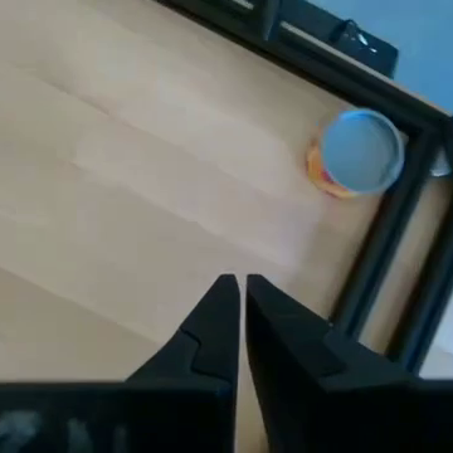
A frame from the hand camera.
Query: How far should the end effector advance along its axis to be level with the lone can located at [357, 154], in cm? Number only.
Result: 21.1
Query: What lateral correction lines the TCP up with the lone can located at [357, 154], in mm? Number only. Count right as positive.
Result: 109
